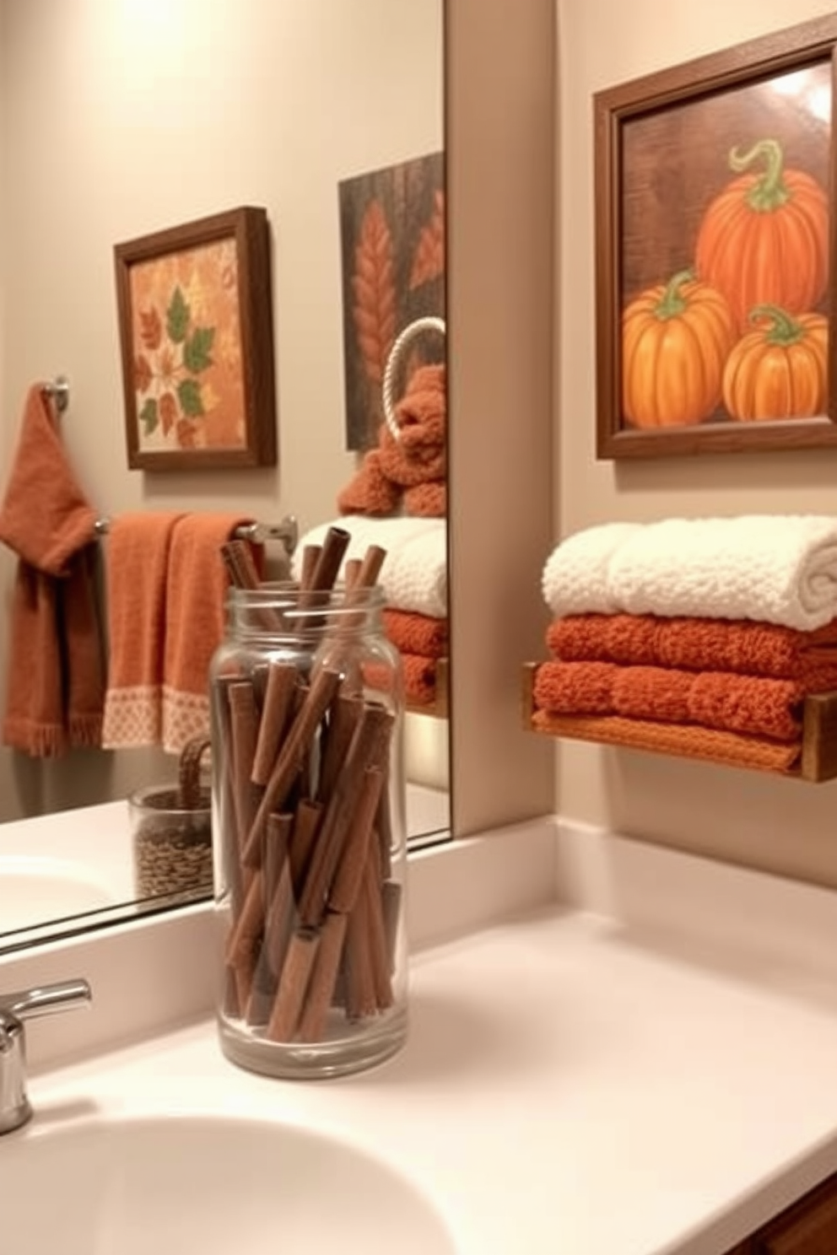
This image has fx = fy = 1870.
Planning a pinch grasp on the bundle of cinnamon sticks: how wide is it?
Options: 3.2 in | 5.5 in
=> 3.2 in
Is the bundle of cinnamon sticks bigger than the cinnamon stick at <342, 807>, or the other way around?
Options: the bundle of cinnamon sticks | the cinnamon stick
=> the bundle of cinnamon sticks
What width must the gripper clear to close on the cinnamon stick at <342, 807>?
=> 0.5 in.
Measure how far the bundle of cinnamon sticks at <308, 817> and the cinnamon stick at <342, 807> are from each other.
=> 0.7 in.
